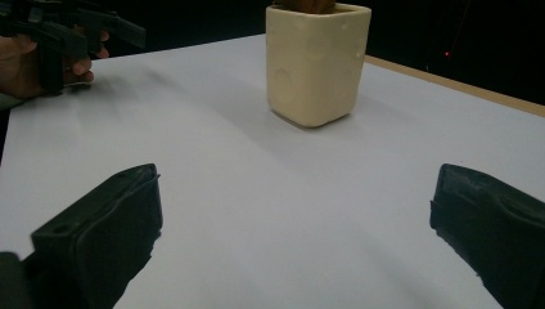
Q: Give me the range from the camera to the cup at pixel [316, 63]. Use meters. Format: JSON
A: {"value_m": 0.246}
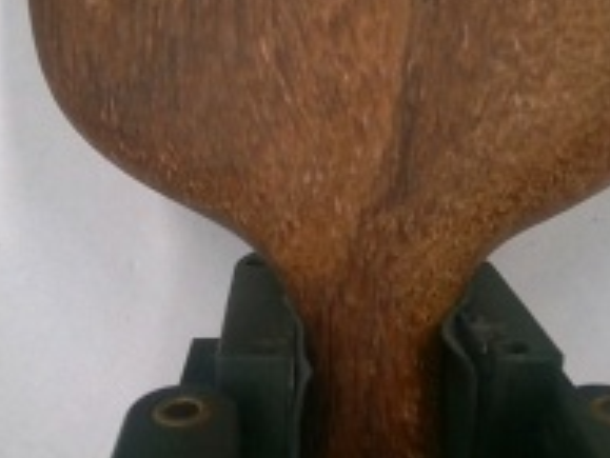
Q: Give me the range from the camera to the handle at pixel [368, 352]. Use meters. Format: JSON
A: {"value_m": 0.076}
